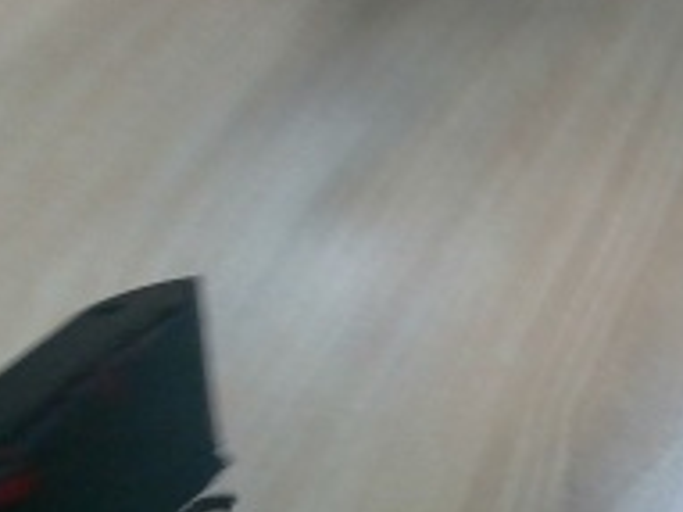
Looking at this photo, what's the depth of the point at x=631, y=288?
17.8 centimeters.
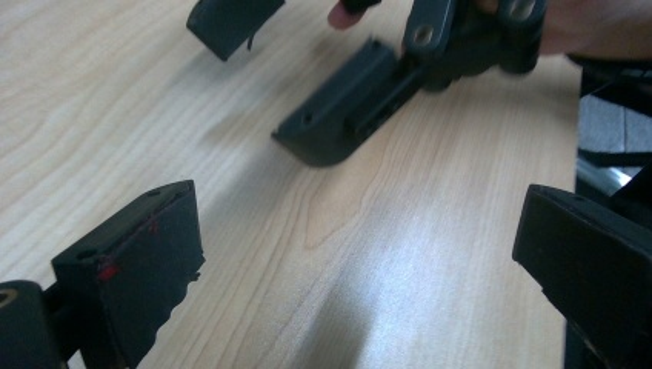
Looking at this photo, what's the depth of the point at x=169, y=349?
11.6 centimeters.
